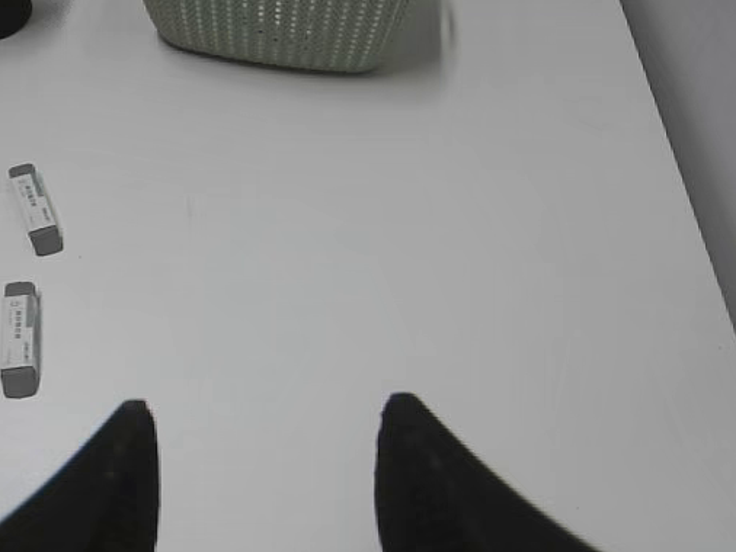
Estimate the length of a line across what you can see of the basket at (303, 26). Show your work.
Actual span ≈ 15.9 cm
Edges: (157, 28), (397, 28)
Span in pixels = 397 − 157 = 240 px
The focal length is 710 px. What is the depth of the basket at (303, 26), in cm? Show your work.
Depth = focal length × actual span / span in pixels = 710 × 15.9 / 240 = 47.0 cm
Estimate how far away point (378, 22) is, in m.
0.451
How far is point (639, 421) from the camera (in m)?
0.361
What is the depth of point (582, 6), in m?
0.552
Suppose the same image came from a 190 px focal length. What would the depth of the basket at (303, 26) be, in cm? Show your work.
Depth = focal length × actual span / span in pixels = 190 × 15.9 / 240 = 12.6 cm
